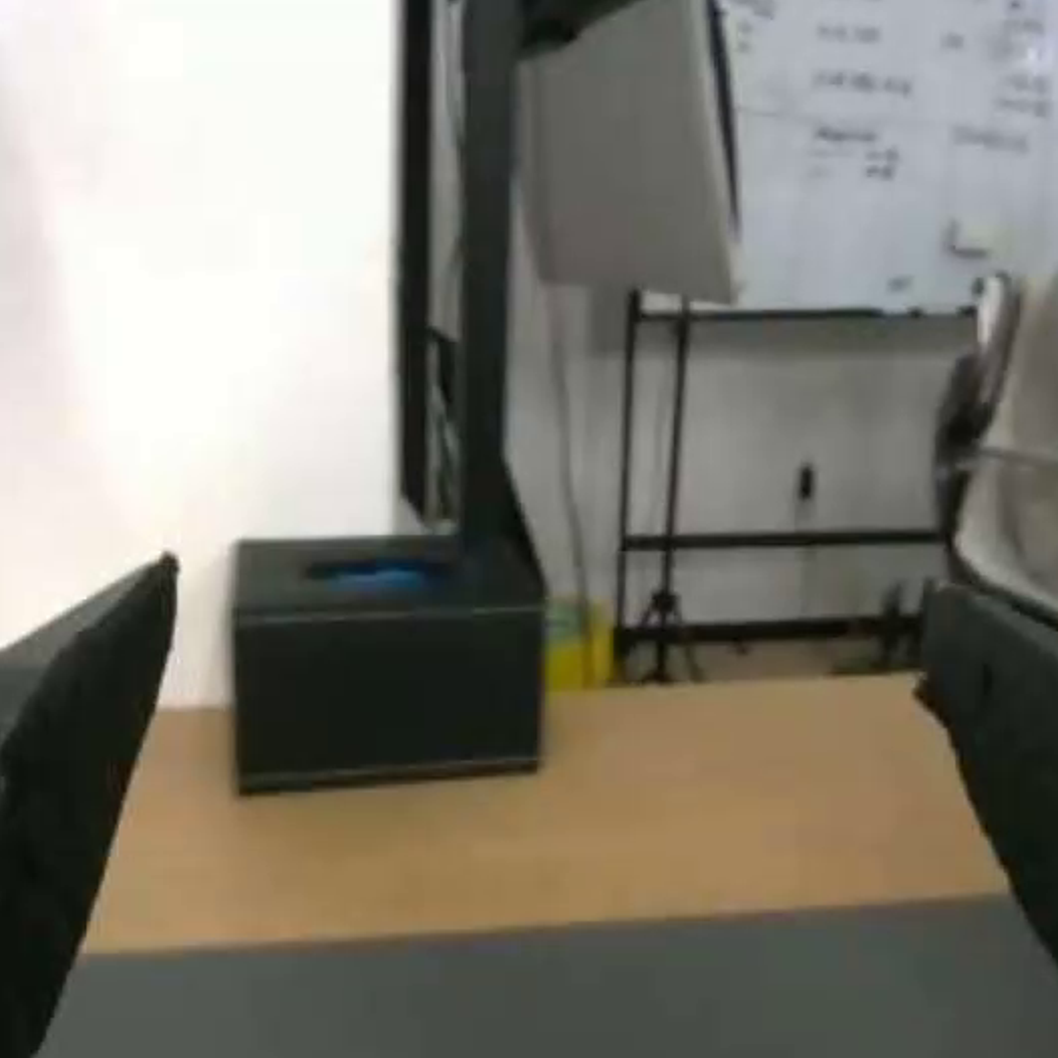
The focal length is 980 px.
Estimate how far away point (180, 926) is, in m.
0.507
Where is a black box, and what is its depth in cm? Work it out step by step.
Position in the image: (389, 658)
Endpoints: (233, 667), (543, 660)
Size in the image = √((543 − 233)² + (667 − 660)²) = 310 px
Physical size ≈ 19.2 cm
Depth = focal length × physical size / size in the image = 980 × 19.2 / 310 = 60.7 cm
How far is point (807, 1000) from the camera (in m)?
0.472
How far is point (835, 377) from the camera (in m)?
3.140
